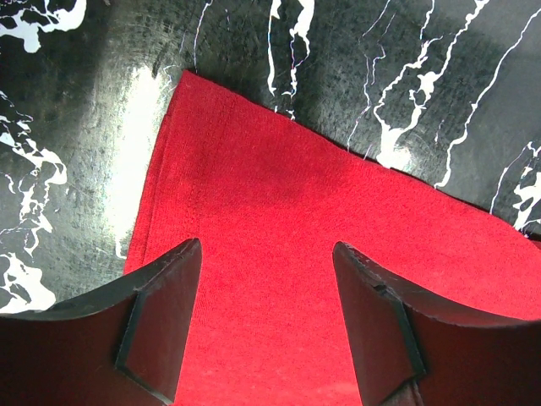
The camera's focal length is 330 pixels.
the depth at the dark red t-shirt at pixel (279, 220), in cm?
17.7 centimetres
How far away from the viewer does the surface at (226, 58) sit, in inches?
5.5 inches
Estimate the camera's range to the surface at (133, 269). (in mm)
181 millimetres
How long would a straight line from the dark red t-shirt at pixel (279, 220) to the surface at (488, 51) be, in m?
0.126 metres
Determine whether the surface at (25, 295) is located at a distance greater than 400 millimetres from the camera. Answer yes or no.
No
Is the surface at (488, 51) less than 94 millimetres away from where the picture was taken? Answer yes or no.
No
